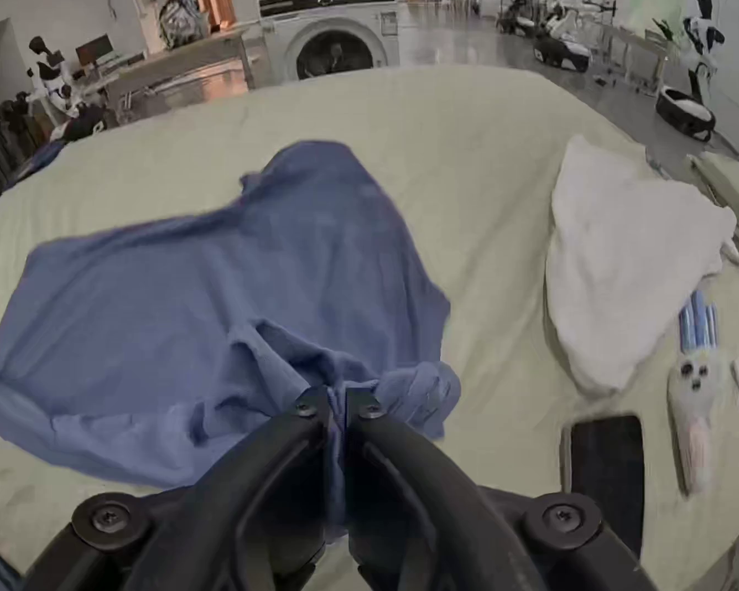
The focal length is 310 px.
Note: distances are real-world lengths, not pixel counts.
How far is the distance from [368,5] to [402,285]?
1.292m

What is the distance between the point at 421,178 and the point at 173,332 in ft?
1.168

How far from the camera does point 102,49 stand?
8.611 feet

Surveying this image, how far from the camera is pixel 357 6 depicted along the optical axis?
2.940 ft

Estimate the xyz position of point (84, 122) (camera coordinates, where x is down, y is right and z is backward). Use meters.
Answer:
(-1.832, -3.144, -2.114)

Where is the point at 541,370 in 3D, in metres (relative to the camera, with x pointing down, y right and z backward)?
(0.067, 0.148, -0.244)

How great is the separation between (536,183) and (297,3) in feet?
4.023

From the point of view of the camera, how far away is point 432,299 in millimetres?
282

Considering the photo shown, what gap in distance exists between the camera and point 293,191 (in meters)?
0.374

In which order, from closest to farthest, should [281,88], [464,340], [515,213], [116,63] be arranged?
[464,340] → [515,213] → [281,88] → [116,63]

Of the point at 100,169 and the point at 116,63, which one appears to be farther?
the point at 116,63

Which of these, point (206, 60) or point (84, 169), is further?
point (206, 60)

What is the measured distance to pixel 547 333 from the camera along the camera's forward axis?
0.261m

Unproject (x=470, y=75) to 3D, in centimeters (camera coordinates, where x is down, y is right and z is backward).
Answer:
(-57.1, 28.8, -67.5)

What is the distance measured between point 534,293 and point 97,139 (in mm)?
1266

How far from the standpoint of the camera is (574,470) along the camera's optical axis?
188mm

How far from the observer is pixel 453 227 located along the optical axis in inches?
13.47

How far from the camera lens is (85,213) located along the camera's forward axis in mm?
422

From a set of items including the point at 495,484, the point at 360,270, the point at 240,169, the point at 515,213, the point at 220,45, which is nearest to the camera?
the point at 495,484

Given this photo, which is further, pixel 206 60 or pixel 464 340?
pixel 206 60

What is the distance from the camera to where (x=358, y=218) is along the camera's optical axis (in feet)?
1.143

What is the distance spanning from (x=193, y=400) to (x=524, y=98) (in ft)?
2.712

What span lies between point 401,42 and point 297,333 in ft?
4.498
